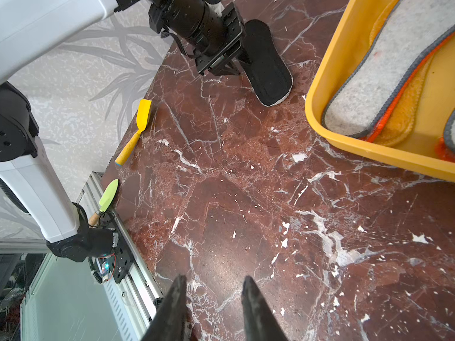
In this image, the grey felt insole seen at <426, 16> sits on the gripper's right.
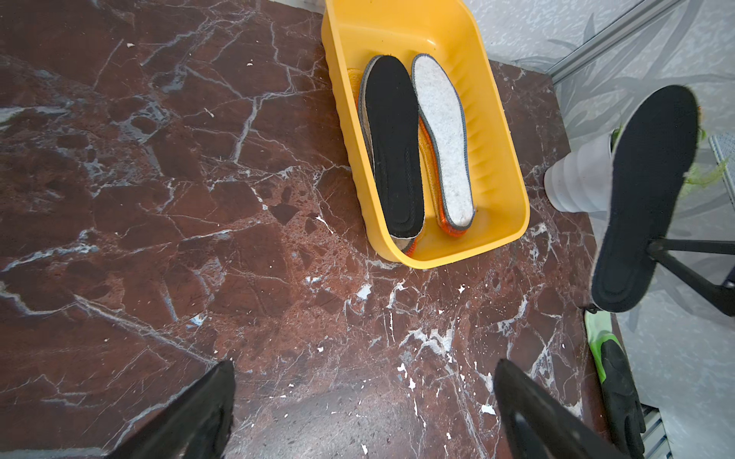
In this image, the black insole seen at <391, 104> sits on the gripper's right.
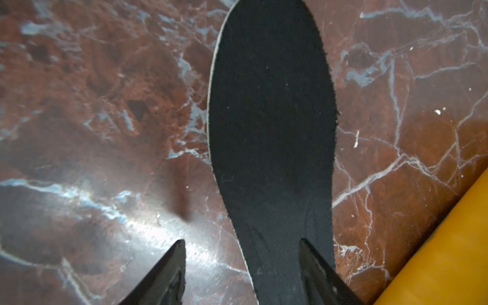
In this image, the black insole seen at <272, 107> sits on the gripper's right.
